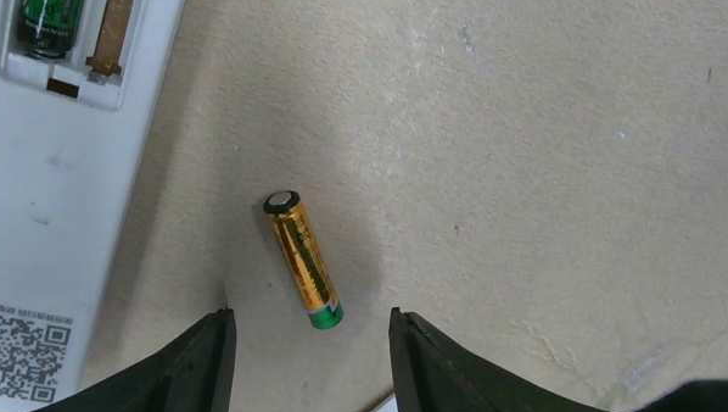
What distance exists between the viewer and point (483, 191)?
15.9 centimetres

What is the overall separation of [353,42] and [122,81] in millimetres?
56

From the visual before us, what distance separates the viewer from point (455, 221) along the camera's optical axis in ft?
0.53

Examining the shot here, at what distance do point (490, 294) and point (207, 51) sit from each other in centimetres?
11.5

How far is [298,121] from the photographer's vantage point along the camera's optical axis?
0.14 metres

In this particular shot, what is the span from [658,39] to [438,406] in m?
0.12

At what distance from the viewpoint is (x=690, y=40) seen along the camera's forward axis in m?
0.15

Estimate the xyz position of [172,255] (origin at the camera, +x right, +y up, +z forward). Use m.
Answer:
(-0.053, -0.014, 0.142)

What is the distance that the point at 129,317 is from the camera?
147 millimetres

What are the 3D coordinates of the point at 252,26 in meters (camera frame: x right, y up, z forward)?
(-0.026, 0.042, 0.123)

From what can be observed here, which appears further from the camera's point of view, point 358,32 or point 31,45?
point 358,32

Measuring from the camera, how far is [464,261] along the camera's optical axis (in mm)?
168

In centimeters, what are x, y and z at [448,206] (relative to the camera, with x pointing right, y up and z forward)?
(2.4, 0.0, 15.8)

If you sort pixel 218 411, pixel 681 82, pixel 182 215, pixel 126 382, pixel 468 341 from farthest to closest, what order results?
1. pixel 468 341
2. pixel 681 82
3. pixel 182 215
4. pixel 218 411
5. pixel 126 382

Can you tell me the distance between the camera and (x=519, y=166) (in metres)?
0.16

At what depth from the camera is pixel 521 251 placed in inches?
6.78

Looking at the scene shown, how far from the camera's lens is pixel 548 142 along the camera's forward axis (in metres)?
0.16

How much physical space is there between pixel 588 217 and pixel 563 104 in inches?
1.60

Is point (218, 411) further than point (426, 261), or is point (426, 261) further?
point (426, 261)

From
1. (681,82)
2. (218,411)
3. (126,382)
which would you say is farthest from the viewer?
(681,82)

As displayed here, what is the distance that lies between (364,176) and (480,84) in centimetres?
3.9

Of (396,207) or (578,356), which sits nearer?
(396,207)

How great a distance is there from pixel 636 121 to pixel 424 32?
0.238ft
